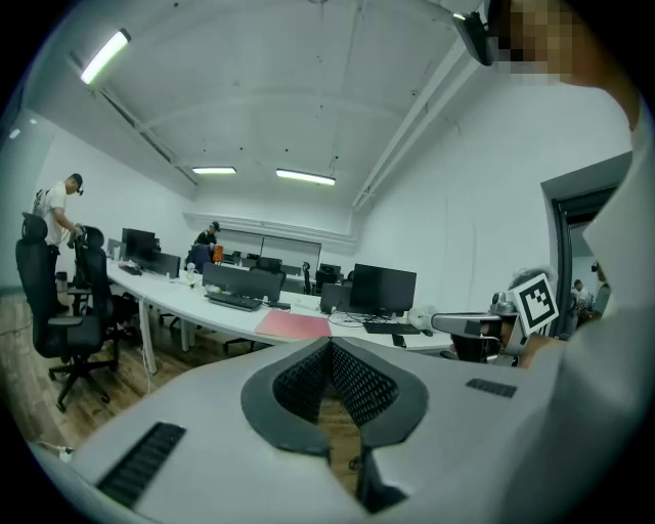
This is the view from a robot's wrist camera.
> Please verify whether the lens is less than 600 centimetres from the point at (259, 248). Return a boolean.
true
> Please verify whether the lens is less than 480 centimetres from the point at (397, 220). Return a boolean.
true
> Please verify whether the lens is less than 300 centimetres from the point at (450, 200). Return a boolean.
true
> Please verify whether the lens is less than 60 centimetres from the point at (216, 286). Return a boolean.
false
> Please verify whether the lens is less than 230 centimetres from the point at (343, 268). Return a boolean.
false
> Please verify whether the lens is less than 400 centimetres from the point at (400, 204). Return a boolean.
true
